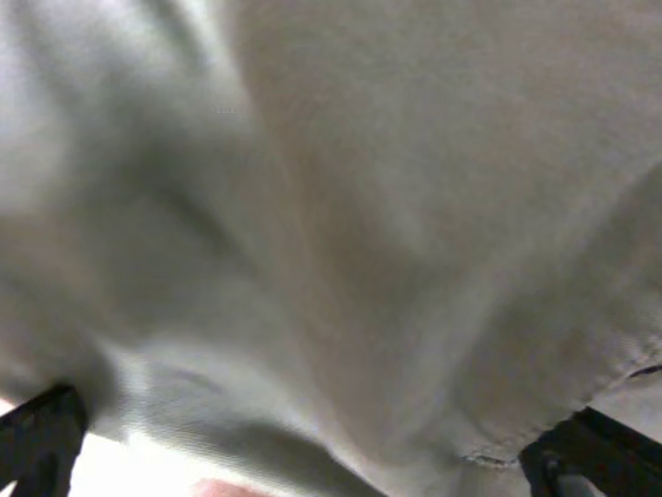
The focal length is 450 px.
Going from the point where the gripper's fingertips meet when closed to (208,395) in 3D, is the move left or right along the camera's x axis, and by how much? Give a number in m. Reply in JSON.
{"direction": "left", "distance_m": 0.020}

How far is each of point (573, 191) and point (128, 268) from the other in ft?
0.313

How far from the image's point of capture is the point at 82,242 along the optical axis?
3.68 inches

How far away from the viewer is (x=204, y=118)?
92 millimetres

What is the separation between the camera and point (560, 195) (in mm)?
95

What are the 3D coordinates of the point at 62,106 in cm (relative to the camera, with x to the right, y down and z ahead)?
(-5.6, -3.0, 8.9)

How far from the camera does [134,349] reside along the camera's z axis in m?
0.098

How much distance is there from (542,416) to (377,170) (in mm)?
57

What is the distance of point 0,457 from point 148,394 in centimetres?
3.5

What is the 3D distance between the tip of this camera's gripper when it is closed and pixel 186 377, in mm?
26

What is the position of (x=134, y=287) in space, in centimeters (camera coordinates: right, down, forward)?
(-4.4, 0.9, 9.6)

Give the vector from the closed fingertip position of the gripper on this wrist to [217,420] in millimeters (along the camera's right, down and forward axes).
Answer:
(-18, 6, 7)

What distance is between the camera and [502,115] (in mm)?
95

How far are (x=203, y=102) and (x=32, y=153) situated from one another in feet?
0.124

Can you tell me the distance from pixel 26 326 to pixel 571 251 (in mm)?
120

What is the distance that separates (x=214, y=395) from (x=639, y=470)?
0.080 m

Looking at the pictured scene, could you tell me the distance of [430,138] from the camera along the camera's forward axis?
0.308 feet

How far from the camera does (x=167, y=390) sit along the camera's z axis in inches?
3.92

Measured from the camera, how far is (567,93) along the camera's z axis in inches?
3.77

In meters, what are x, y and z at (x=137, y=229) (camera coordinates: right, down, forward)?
(-0.042, -0.004, 0.095)

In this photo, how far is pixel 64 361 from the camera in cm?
9.7
